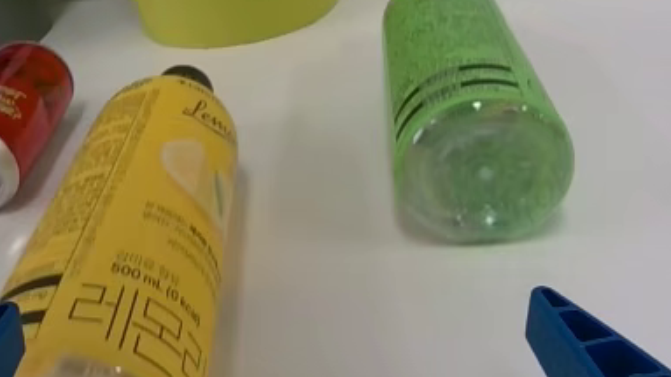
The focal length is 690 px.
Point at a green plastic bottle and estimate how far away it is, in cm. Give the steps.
Position in the image: (472, 135)
Endpoints: (391, 111), (548, 100)
Span in pixels = √((548 - 391)² + (111 - 100)²) = 157 px
Real span ≈ 5.7 cm
Distance from the camera = focal length · real span / span in pixels = 690 · 5.7 / 157 = 25.1 cm
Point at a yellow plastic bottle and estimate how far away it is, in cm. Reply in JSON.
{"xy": [120, 298], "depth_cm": 17.5}
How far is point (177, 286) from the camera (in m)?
0.191
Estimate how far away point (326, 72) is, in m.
0.426
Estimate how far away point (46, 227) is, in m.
0.209
